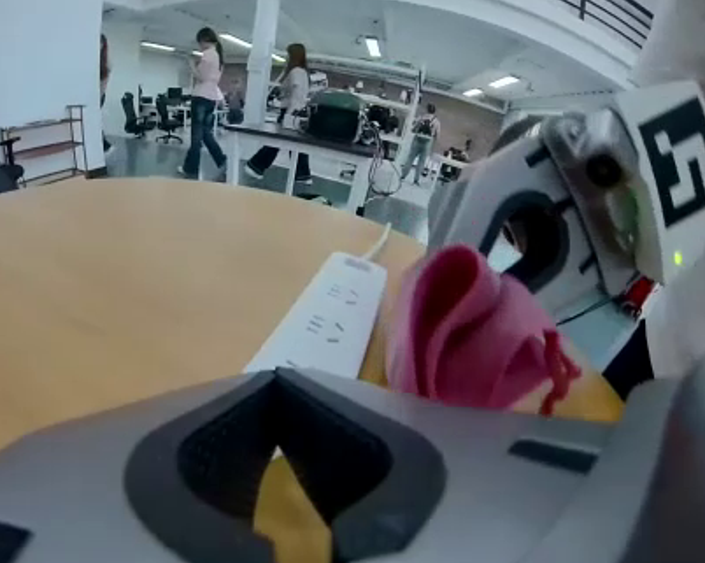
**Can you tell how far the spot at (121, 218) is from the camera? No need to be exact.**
~0.25 metres

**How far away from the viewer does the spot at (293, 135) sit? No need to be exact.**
~1.17 metres

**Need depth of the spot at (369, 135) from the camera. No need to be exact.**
~1.41 metres

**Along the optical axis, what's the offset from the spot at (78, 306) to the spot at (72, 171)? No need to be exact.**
~1.29 metres

